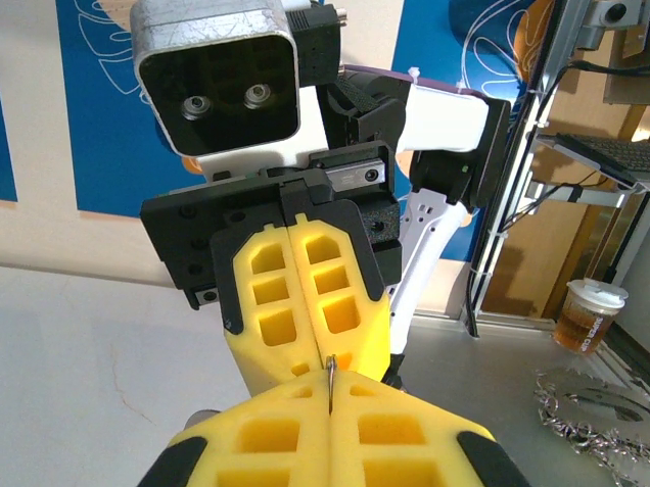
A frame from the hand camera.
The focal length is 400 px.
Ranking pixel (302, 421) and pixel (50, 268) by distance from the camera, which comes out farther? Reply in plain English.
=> Seen from the camera, of pixel (302, 421) and pixel (50, 268) the further one is pixel (50, 268).
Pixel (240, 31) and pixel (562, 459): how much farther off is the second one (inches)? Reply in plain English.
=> Pixel (562, 459) is farther from the camera than pixel (240, 31) by 17.2 inches.
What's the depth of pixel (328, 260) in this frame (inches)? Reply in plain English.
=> The image puts pixel (328, 260) at a depth of 5.1 inches.
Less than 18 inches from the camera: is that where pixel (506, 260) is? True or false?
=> false
